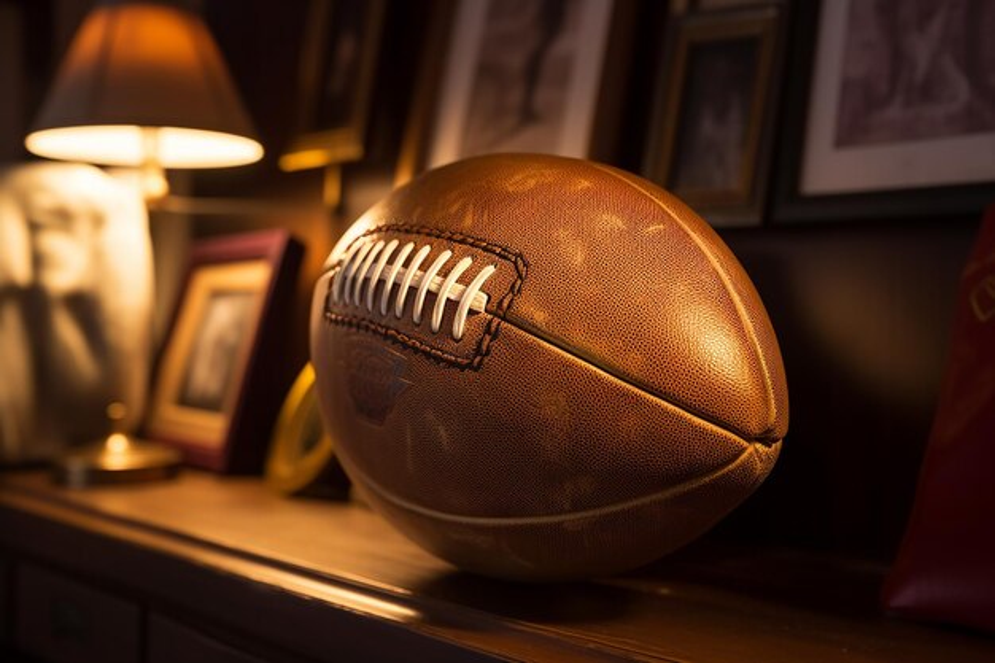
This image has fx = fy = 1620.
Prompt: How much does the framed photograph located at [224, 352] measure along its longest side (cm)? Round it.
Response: 18

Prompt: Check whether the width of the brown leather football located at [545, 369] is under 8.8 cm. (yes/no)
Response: No

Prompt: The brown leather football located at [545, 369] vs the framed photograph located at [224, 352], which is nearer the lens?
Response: brown leather football

